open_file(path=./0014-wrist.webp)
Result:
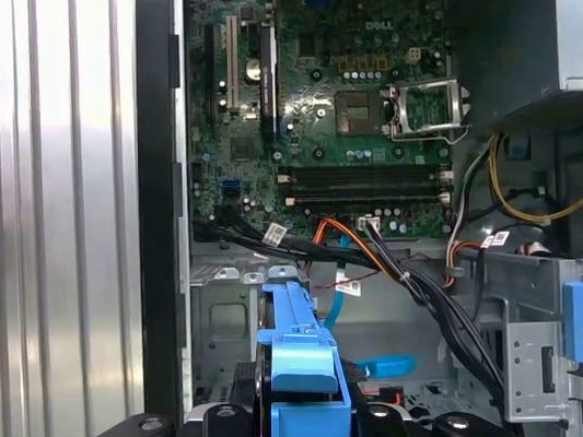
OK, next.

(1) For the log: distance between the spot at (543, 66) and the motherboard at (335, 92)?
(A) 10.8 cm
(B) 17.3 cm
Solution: B
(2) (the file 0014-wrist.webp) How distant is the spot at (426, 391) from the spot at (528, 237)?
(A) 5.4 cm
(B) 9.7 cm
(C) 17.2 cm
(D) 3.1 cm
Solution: C
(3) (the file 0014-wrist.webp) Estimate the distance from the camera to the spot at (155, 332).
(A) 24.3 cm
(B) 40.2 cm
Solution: A
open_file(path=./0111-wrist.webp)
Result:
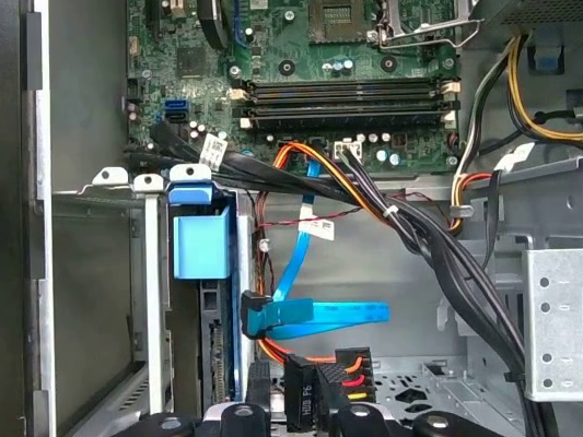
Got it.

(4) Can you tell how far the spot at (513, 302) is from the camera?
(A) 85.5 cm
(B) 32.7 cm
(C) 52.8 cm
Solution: B
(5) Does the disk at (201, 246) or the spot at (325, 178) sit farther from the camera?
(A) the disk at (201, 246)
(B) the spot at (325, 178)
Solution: B
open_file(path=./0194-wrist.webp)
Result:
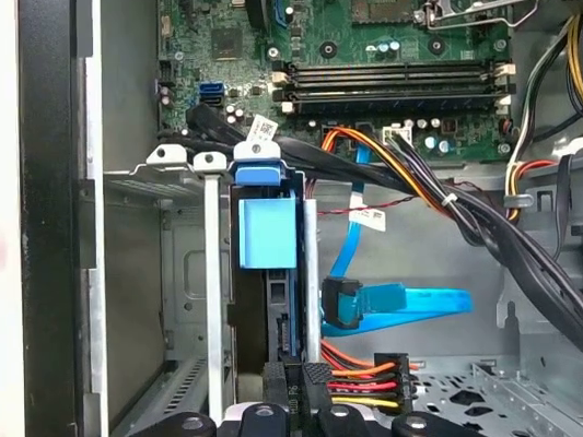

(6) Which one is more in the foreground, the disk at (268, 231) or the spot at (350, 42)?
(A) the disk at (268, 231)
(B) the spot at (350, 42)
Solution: A
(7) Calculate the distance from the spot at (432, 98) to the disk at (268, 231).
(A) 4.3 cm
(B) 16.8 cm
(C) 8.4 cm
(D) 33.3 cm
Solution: B
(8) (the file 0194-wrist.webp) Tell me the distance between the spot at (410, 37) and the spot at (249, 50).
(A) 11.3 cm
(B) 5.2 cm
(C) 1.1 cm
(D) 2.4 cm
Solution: A
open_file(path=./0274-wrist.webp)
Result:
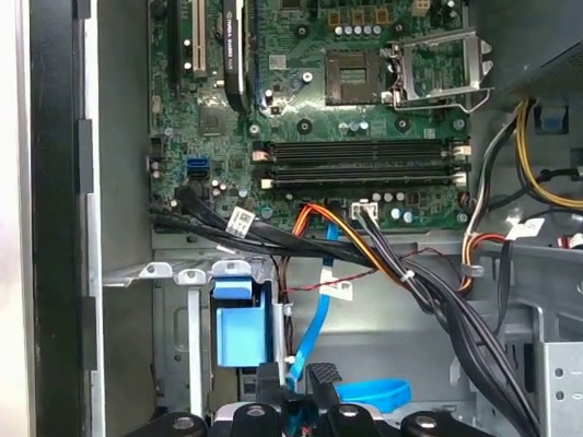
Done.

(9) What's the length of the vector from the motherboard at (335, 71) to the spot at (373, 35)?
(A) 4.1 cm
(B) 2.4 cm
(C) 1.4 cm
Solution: A
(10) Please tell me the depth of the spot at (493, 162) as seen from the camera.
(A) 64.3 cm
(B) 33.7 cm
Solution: B
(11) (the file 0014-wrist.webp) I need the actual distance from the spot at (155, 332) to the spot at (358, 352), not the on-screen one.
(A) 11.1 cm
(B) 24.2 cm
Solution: B
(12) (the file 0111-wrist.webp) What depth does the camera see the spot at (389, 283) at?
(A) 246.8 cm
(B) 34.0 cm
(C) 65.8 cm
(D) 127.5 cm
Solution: B
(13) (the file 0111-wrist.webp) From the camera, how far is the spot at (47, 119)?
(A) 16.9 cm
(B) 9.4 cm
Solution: A
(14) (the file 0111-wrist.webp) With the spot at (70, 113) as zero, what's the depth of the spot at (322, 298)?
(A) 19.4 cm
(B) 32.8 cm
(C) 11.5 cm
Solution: C
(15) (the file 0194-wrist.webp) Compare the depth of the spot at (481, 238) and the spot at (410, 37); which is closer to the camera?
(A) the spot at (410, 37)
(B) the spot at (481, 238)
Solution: B
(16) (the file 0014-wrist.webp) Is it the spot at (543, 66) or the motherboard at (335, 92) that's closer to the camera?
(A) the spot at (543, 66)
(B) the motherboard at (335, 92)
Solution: A
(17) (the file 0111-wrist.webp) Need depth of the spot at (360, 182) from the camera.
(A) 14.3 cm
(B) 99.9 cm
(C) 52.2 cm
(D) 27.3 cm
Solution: D
